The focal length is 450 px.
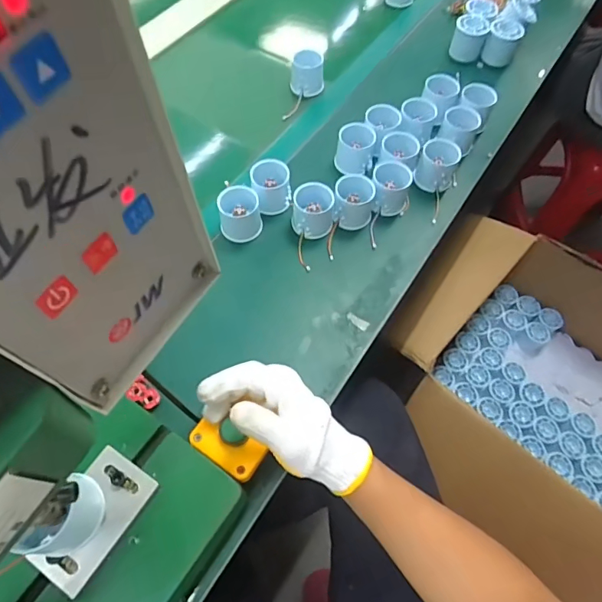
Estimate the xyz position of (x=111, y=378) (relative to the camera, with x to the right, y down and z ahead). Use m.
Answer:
(-0.079, 0.032, 0.188)

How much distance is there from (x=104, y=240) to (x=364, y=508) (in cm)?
38.5

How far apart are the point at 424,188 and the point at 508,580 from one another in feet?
1.58

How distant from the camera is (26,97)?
0.10 m

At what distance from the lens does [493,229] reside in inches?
38.85

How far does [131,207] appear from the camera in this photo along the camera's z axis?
15.0 centimetres

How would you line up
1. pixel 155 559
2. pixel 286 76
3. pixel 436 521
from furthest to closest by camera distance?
pixel 286 76
pixel 436 521
pixel 155 559

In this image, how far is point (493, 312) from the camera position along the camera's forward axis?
1.12m

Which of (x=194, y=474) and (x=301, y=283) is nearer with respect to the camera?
(x=194, y=474)

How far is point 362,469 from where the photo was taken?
416 millimetres

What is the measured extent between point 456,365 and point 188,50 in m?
0.84

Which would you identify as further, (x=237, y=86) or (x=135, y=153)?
(x=237, y=86)

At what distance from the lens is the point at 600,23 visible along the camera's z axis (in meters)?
1.14

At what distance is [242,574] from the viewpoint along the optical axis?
0.58 m

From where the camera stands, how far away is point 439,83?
713 mm

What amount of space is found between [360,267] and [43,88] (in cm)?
49.8

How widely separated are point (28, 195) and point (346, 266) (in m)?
0.49

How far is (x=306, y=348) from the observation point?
0.55 meters

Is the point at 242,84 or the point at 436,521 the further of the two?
the point at 242,84

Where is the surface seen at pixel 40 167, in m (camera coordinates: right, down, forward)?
(-0.065, -0.034, 0.114)

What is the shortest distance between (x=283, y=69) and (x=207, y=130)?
174 millimetres

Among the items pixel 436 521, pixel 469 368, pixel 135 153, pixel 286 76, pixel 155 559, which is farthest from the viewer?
pixel 469 368

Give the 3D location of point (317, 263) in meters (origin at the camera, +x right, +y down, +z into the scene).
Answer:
(0.021, -0.049, 0.587)
